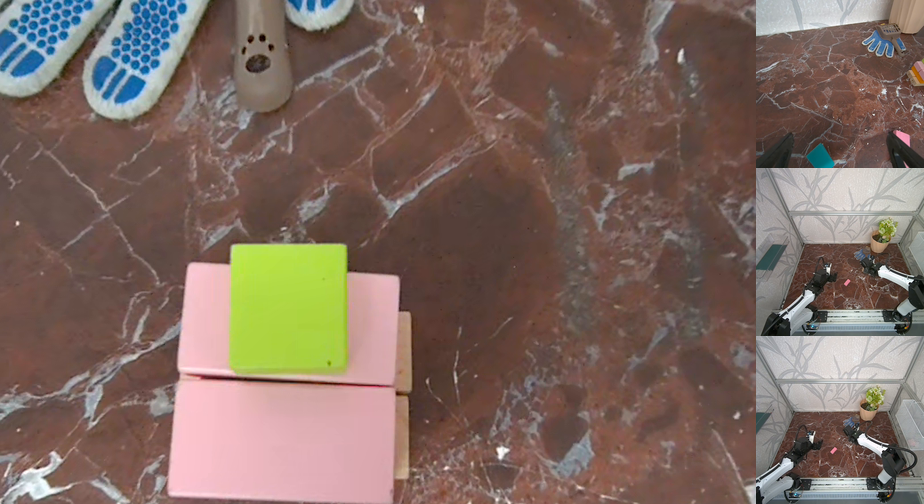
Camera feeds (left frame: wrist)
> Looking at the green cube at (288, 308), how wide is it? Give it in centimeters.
2.9 cm
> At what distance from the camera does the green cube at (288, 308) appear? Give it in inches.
6.0 in
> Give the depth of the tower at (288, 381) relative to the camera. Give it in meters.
0.166 m
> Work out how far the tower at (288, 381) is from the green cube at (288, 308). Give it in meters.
0.023 m
